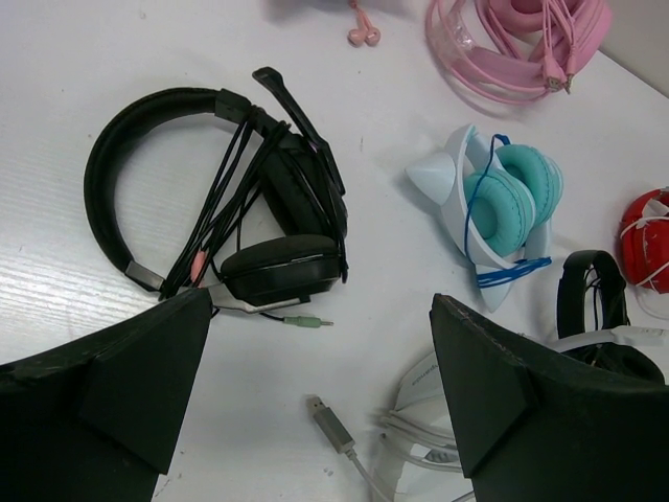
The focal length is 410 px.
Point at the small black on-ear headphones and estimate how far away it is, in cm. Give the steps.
Location: (277, 272)
Edge pixels: (91, 227), (338, 172)
Size in the image = √((338 − 91)² + (227 − 172)²) = 253 px
Actual size ≈ 17.7 cm
Distance from the camera = focal length × actual size / size in the image = 410 × 17.7 / 253 = 28.7 cm
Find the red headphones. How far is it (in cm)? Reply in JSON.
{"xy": [644, 235], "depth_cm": 51.9}
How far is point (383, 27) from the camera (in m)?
0.444
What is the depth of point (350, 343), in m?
0.362
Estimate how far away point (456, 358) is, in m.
0.117
